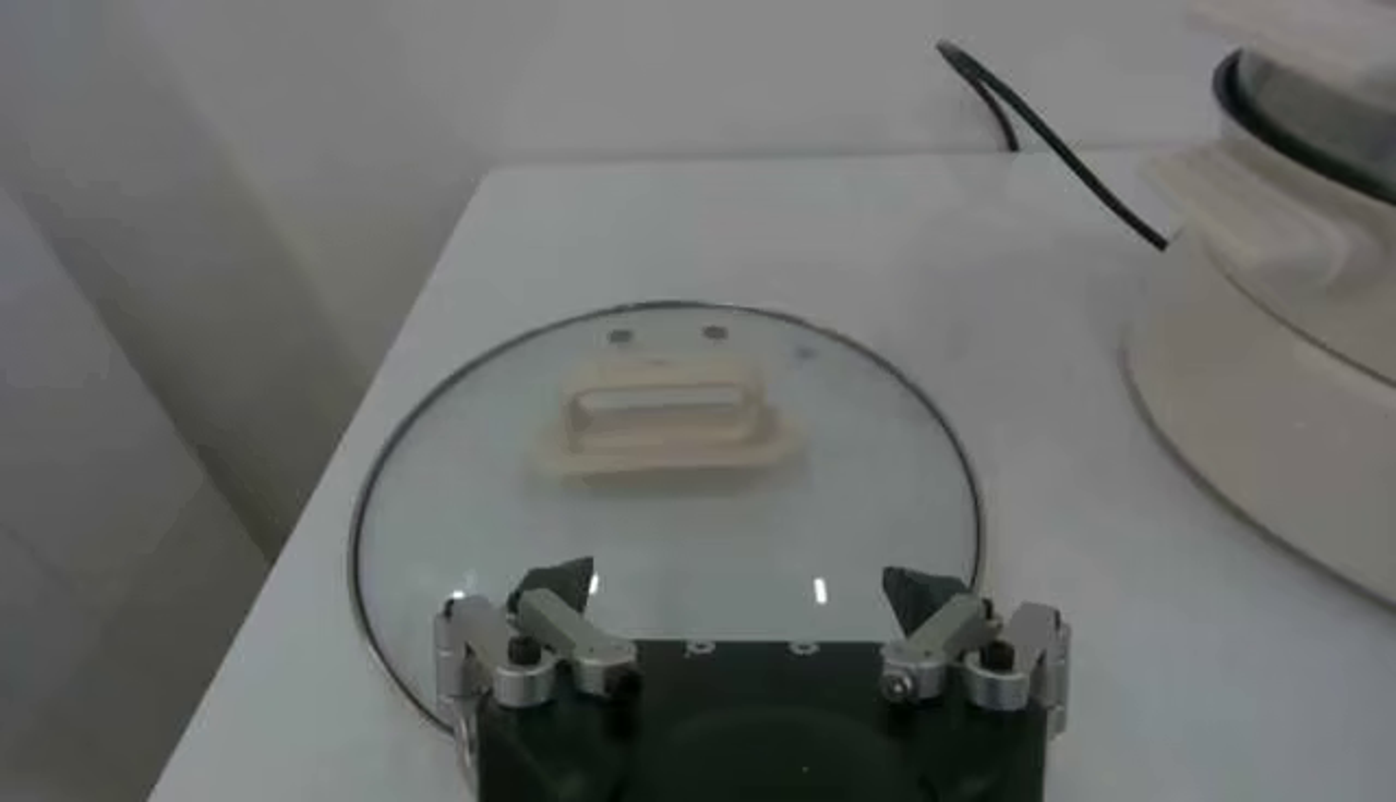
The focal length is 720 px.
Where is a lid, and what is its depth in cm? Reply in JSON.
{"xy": [694, 443], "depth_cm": 30.9}
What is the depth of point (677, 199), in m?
0.56
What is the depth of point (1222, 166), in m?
0.28
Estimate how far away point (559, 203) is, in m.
0.56
